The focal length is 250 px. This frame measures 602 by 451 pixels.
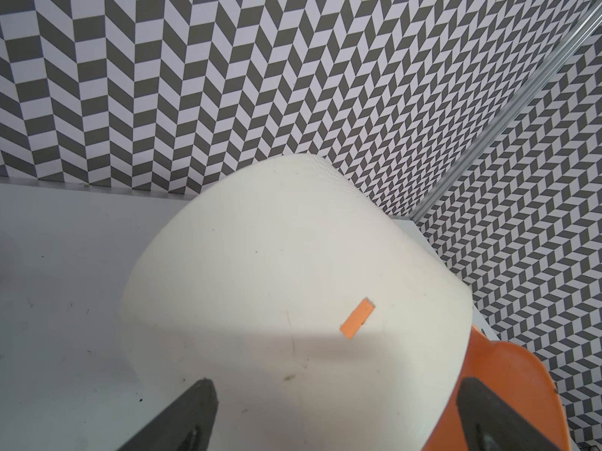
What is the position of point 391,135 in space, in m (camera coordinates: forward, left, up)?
(0.580, -0.212, 0.193)

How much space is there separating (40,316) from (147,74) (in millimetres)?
282

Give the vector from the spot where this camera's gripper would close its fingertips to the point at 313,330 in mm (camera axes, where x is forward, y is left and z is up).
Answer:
(31, 2, 7)

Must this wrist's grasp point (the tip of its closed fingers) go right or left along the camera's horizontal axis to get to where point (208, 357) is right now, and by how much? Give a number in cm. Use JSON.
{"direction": "left", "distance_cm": 5.4}

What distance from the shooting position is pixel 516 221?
63.9cm

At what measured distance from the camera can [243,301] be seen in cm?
13.0

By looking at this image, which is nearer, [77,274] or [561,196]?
[77,274]

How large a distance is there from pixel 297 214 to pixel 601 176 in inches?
29.65

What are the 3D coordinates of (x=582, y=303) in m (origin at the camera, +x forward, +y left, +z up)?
(0.526, -0.662, -0.168)

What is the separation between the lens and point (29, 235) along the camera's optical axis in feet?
1.046

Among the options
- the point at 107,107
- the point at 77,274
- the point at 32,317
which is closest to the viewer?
the point at 32,317

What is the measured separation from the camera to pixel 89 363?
26.1 cm

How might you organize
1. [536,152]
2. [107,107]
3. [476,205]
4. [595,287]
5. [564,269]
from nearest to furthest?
[107,107]
[595,287]
[564,269]
[536,152]
[476,205]

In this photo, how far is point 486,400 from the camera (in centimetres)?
6.9

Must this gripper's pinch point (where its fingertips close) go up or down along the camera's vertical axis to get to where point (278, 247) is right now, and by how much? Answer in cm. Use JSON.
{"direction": "up", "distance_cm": 4.4}

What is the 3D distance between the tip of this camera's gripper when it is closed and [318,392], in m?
0.027

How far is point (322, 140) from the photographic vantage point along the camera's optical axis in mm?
521

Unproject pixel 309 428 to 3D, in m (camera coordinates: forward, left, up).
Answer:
(0.110, -0.004, -0.087)

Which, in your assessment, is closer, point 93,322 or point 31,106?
point 93,322

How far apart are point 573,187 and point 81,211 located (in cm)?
94.9

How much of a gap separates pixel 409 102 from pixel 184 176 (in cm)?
46.6

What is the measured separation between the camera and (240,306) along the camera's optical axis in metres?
0.129

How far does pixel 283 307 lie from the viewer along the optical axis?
127 mm

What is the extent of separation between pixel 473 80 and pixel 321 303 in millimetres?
645

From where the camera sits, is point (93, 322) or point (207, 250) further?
point (93, 322)

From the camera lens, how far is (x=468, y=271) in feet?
2.440

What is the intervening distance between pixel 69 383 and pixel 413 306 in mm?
315
